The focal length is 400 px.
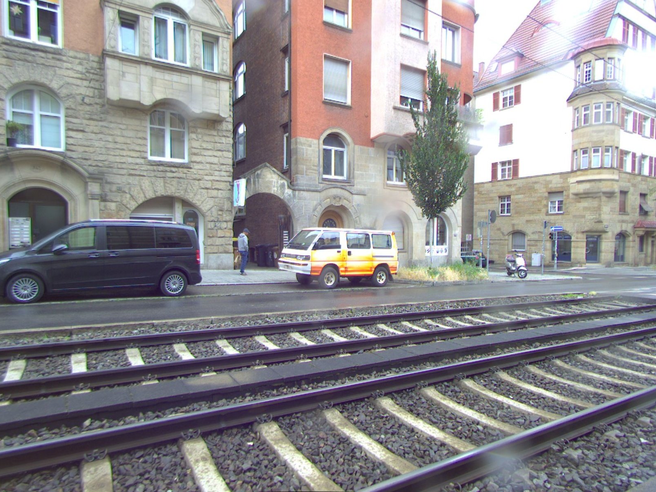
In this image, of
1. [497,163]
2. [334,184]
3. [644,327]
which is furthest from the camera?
[497,163]

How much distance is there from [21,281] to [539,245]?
37.5m

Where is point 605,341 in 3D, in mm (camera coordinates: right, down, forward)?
(4680, 1554, 7039)

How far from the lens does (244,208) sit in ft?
74.1

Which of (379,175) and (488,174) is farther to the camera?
(488,174)

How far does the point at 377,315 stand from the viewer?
829 cm

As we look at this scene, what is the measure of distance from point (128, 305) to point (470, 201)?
42.9 m

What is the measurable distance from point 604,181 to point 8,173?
3747 centimetres

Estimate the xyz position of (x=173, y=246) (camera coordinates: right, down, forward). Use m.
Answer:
(-4.05, 0.01, 10.38)

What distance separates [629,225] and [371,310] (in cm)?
3677

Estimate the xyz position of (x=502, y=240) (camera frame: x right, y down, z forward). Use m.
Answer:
(16.55, -0.47, 39.32)

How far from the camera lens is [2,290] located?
854cm

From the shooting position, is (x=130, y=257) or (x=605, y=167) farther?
(x=605, y=167)

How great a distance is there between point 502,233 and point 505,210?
6.89 feet

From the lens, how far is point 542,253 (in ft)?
119

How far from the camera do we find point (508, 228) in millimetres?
38783

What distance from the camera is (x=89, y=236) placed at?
9502 mm

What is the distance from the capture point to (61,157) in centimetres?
1253

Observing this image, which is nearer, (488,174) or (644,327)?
(644,327)

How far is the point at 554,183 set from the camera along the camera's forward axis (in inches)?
1389

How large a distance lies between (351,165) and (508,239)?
2540cm

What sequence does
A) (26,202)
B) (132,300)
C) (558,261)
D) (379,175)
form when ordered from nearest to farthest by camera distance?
(132,300) < (26,202) < (379,175) < (558,261)

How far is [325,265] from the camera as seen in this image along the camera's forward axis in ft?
43.0
